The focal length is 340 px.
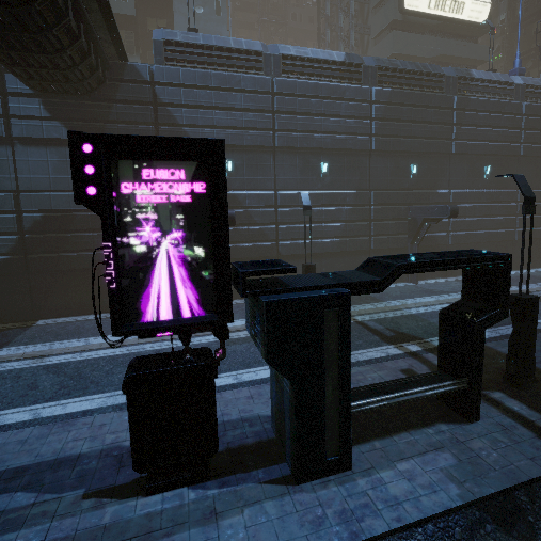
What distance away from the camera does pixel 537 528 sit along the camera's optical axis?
18.6 feet

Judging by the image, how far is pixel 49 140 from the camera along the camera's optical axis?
52.3 feet

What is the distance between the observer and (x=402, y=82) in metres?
20.0

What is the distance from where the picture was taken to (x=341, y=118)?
62.5 ft

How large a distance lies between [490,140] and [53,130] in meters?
25.5

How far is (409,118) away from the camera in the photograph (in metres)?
20.0

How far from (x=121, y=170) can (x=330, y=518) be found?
642 centimetres

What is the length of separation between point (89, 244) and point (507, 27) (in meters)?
55.6

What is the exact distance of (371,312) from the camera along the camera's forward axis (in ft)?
52.1

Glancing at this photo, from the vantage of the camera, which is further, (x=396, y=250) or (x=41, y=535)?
(x=396, y=250)

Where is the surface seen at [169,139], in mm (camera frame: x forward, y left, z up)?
(5478, 1596, 2106)

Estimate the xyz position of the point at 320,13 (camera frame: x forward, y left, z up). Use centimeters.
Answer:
(4107, -639, 3236)

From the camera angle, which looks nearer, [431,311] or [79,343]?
[79,343]

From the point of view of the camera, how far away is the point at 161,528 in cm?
563

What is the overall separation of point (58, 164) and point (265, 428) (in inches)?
603

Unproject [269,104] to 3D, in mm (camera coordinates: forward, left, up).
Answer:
(17892, 4, 8928)

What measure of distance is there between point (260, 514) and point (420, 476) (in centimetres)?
293

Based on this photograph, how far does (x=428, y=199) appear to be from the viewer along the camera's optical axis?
69.7ft

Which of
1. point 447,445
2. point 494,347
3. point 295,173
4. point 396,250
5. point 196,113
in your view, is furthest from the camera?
point 396,250

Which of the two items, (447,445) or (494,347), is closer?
(447,445)

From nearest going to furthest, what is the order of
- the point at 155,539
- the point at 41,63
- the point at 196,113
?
the point at 155,539 → the point at 41,63 → the point at 196,113

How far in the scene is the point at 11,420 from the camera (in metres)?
8.84

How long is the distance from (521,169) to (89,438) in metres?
28.9
